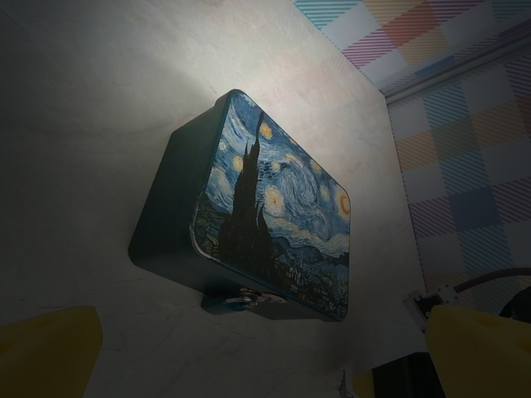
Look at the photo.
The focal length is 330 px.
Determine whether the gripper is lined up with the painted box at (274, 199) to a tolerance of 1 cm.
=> No.
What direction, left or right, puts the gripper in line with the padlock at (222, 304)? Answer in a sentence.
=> To grasp the padlock at (222, 304), the jaws have to slide left.
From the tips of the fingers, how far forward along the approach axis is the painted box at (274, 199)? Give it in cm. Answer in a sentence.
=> Along where the gripper points, the separation between its tips and the painted box at (274, 199) is 14.4 cm.
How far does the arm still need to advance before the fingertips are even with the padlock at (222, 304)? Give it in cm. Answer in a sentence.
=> The approach-axis offset between the TCP and the padlock at (222, 304) is 11.7 cm.
